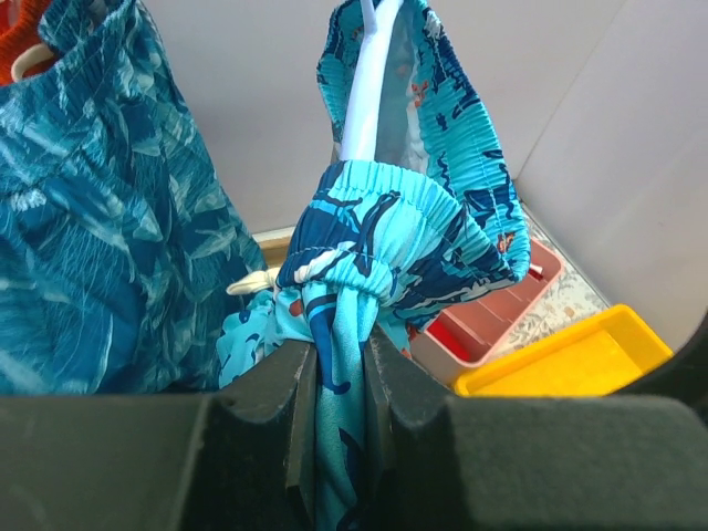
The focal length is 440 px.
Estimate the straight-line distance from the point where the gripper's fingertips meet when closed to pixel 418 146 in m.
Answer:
0.101

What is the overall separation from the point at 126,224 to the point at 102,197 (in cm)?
2.9

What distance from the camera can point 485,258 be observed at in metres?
0.142

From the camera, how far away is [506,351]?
2.308 ft

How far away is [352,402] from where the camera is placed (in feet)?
0.338

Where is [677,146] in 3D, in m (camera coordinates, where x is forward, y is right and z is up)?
(0.690, 0.535, 0.198)

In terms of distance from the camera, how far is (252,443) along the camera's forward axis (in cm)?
4.4

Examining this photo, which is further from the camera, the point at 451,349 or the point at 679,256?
the point at 679,256

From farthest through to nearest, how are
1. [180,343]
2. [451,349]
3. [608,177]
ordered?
[608,177] → [451,349] → [180,343]

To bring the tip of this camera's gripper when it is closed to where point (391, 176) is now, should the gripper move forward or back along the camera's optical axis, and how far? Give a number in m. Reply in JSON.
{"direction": "back", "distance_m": 0.028}

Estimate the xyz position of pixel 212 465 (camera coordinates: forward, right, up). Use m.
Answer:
(0.038, -0.012, -0.017)

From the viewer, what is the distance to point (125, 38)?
37.6 centimetres

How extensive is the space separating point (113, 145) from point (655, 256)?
843mm

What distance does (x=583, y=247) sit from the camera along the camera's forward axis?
34.75 inches

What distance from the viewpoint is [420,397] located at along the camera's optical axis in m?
0.077

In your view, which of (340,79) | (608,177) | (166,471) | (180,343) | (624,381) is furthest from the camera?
(608,177)

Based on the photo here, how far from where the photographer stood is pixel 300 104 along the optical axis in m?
0.621

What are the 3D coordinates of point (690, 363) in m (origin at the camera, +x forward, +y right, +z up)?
(0.292, 0.236, -0.064)

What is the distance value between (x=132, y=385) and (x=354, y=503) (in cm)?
28.0

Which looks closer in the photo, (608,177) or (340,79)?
(340,79)

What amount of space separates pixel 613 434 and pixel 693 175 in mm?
853

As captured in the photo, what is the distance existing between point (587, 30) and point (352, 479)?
890 millimetres

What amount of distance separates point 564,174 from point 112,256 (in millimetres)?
881

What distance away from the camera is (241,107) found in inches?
23.12

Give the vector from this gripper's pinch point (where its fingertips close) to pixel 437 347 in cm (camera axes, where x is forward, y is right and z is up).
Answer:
(44.5, 12.8, -8.9)

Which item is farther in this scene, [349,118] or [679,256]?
[679,256]

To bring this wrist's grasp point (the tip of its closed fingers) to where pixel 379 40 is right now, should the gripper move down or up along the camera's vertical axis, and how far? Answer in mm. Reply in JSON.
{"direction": "up", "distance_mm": 99}
